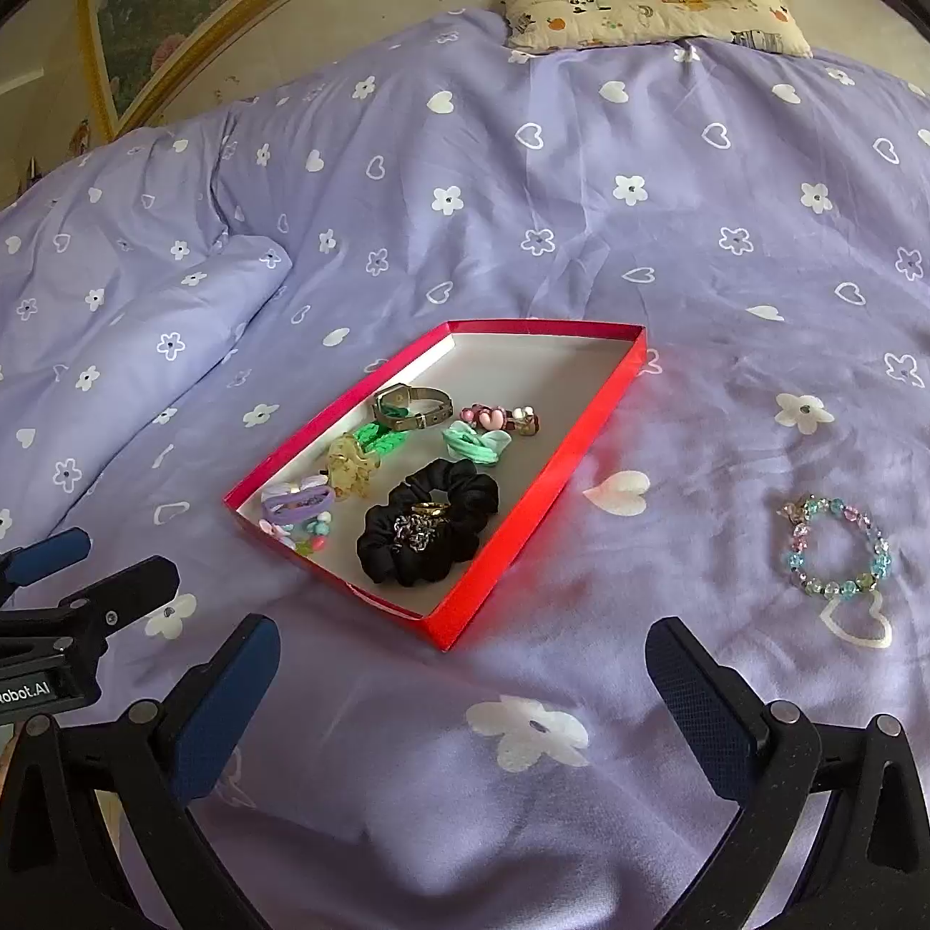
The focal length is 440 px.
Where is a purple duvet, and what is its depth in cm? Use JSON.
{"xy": [412, 795], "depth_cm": 11.0}
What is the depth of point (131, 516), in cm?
34.8
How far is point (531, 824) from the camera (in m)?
0.10
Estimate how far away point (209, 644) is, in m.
0.21
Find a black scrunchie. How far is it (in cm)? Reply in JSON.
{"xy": [471, 492], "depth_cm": 23.4}
